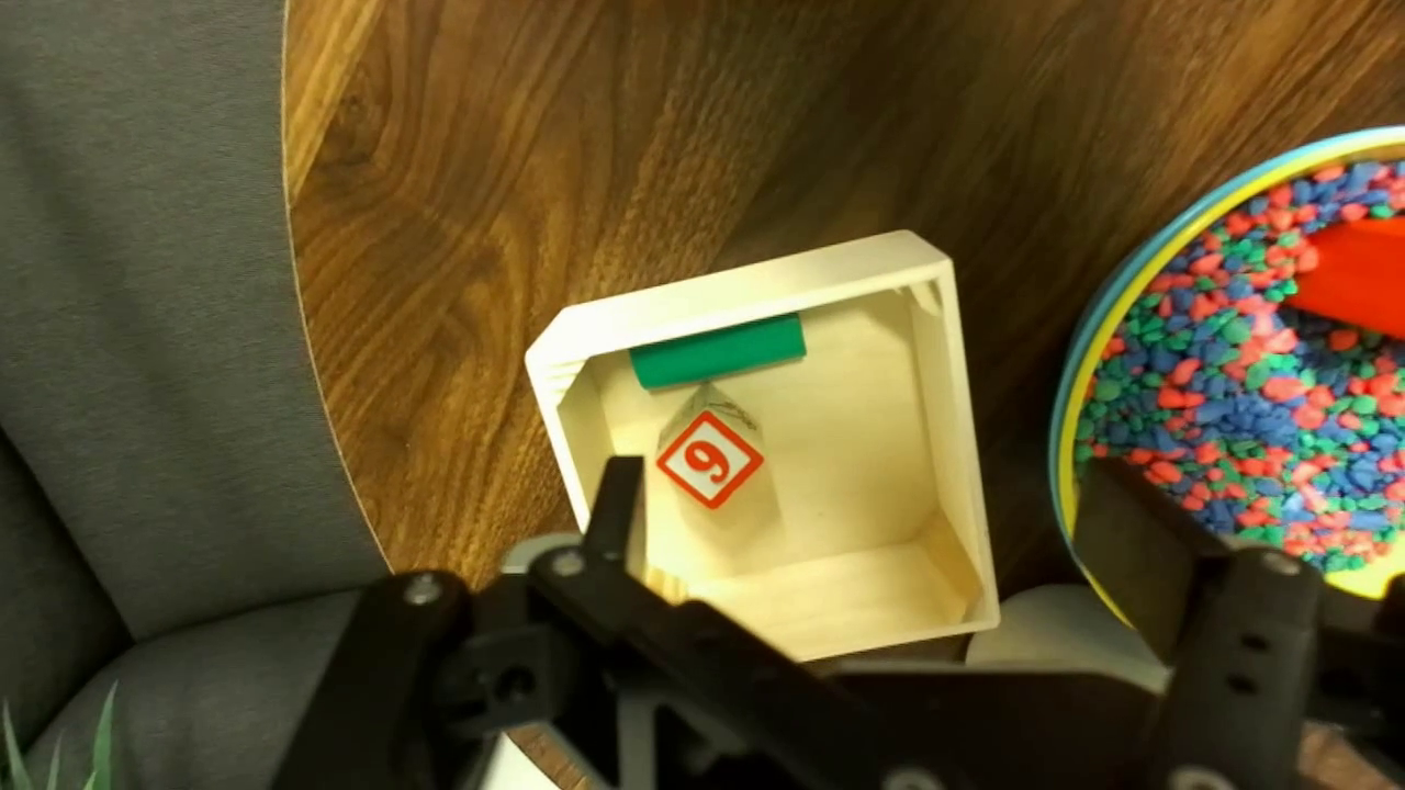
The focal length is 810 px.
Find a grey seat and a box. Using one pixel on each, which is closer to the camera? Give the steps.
Grey seat: at (188, 544), depth ≈ 105.7 cm
Box: at (856, 574), depth ≈ 33.3 cm
Depths: 33.3 < 105.7
Closer: box
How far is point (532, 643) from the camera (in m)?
0.112
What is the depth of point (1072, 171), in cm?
28.7
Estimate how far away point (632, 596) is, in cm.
10.6
